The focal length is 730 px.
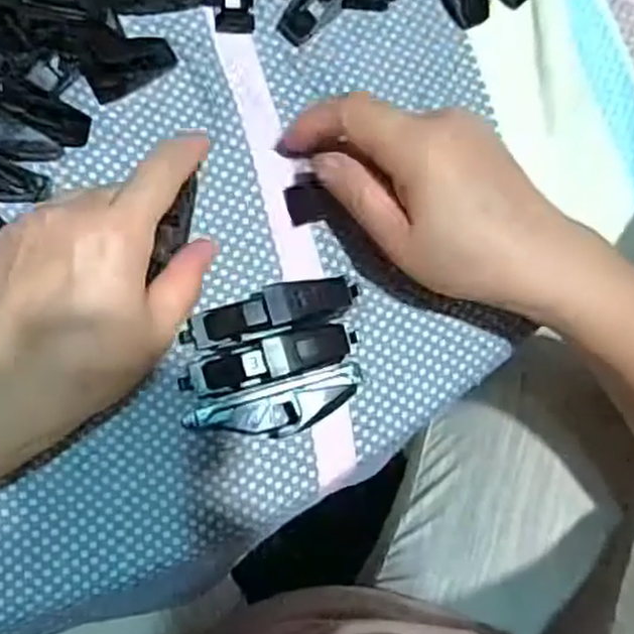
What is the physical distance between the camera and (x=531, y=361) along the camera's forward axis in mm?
435

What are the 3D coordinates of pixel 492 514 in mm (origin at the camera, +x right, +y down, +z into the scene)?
(111, 127, 462)

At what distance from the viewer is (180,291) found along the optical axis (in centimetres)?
30.8

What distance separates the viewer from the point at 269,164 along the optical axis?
35.3cm

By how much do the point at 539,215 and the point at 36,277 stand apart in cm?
19.7

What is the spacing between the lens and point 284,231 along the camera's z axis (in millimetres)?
350

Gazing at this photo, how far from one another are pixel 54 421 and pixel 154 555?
80 mm

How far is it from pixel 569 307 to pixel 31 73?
250mm

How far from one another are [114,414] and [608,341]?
21.1cm

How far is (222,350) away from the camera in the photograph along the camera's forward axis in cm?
32.5

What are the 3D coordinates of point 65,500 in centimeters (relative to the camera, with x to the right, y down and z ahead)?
(-11.0, 8.0, 30.8)

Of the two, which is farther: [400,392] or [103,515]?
[400,392]

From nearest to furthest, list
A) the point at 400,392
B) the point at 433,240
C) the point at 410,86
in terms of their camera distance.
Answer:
the point at 433,240 < the point at 400,392 < the point at 410,86

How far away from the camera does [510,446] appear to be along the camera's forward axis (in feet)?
1.484

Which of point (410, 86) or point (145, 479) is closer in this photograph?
point (145, 479)

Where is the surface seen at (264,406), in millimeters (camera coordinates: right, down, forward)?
(-24, 41, 326)

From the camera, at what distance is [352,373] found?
1.060 ft

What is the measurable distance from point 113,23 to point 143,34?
14 mm

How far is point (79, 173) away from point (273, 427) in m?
0.146

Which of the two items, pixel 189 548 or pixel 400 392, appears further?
pixel 400 392

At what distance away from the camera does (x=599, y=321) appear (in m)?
0.302

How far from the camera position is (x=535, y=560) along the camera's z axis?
17.71 inches

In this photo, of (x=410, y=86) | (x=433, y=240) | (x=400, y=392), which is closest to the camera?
(x=433, y=240)
